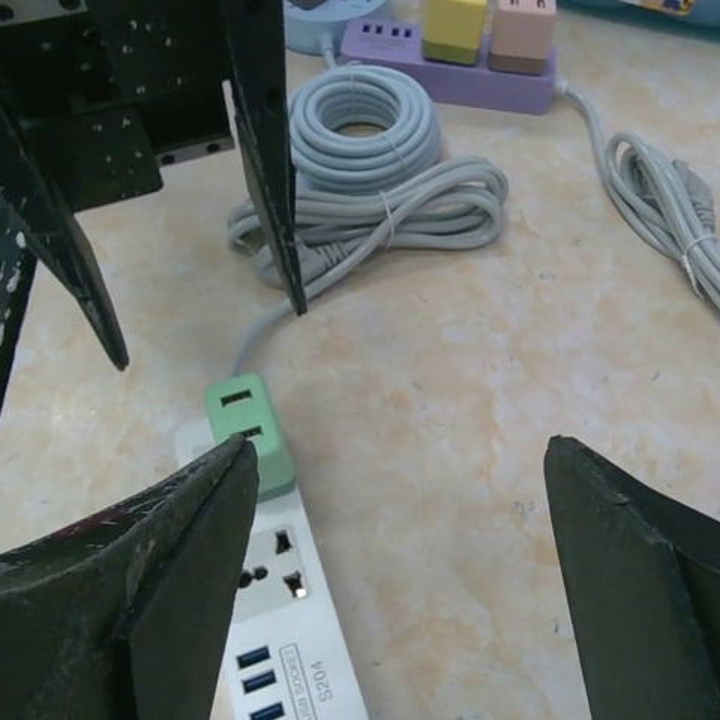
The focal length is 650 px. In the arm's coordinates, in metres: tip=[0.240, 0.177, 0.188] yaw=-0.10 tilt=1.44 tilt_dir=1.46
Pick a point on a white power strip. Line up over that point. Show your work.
White power strip: at (287, 659)
Going straight down, the gripper lands at: (370, 615)
Error right in the picture ≈ -0.034 m
Error up in the picture ≈ -0.023 m
Picture right, in the arm's axes = (cos(yaw), sin(yaw)) = (cos(-0.10), sin(-0.10)) = (0.995, -0.100)
Picture up, in the arm's axes = (-sin(yaw), cos(yaw)) = (0.100, 0.995)
Move = error right × picture right + error up × picture up = -0.034 × (0.995, -0.100) + (-0.023) × (0.100, 0.995) = (-0.036, -0.019) m
Goal = tip + move = (0.240, 0.177) + (-0.036, -0.019) = (0.204, 0.158) m
Length of the move = √((-0.036)² + (-0.019)²) = 0.041 m
Lined up before the move (within 0.02 m)? 0.041 ≥ 0.02, so no
